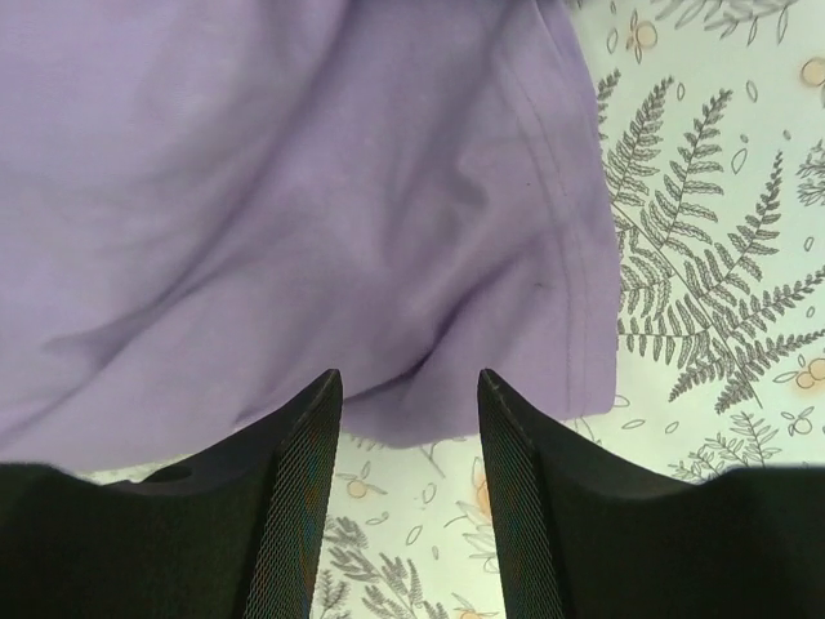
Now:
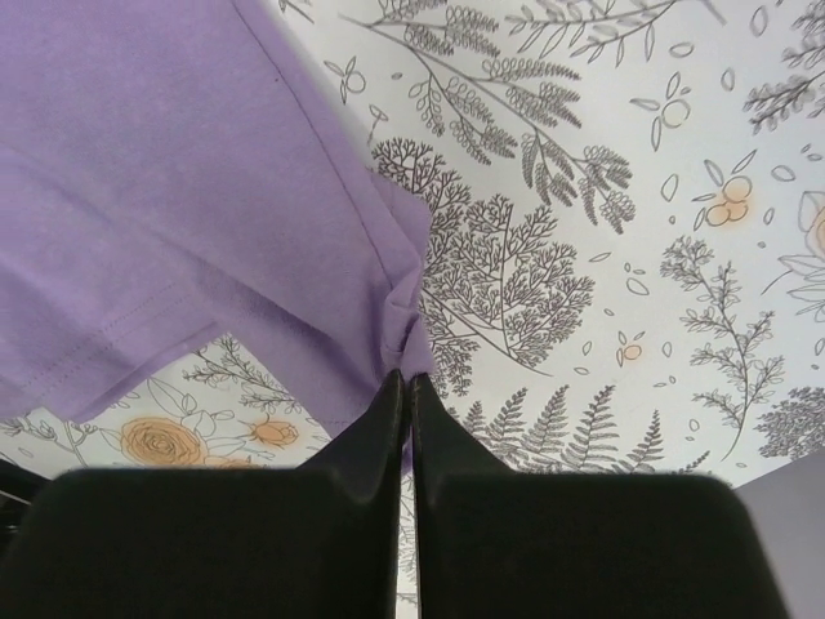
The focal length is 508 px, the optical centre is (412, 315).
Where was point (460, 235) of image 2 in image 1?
out of view
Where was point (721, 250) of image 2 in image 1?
out of view
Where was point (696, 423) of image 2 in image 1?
out of view
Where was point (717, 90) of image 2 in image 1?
out of view
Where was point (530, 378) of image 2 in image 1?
out of view
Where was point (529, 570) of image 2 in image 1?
on the gripper
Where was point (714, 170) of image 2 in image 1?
out of view
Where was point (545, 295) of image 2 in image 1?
out of view
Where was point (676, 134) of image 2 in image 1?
out of view
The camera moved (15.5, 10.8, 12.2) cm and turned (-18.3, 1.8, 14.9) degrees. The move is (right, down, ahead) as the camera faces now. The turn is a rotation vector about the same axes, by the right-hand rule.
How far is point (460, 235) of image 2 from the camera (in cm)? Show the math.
Same point in image 1: out of view, so can't triangulate
Depth ~ 17.7 cm
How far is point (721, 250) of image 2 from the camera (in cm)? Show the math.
Same point in image 1: out of view, so can't triangulate
Depth ~ 18.0 cm
